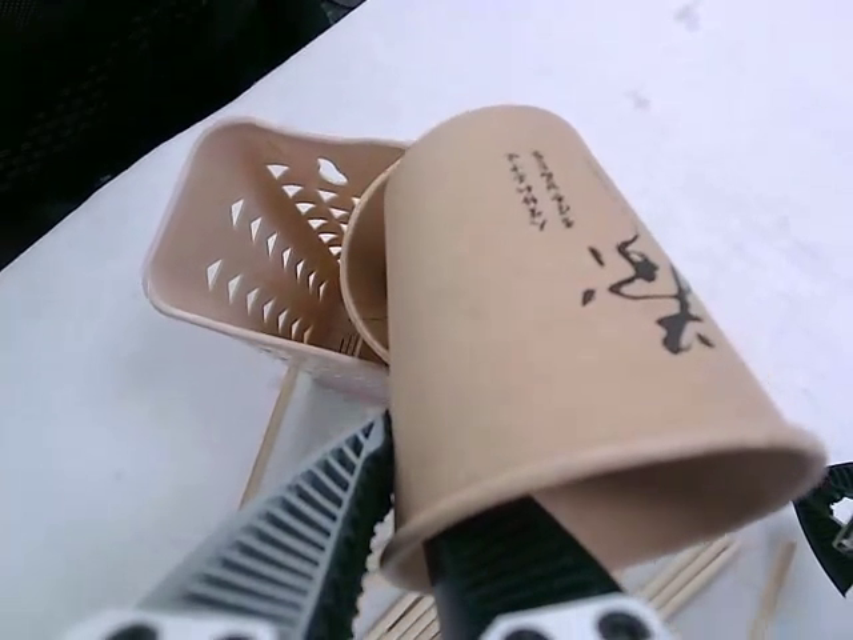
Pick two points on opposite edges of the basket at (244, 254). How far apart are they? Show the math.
Actual span ≈ 7.9 cm
Edges: (264, 350), (295, 133)
Span in pixels = sqrt((295 - 264)^2 + (350 - 133)^2) = 219 px
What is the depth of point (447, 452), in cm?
9.8
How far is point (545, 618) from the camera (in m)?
0.076
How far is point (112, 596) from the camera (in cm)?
32.9
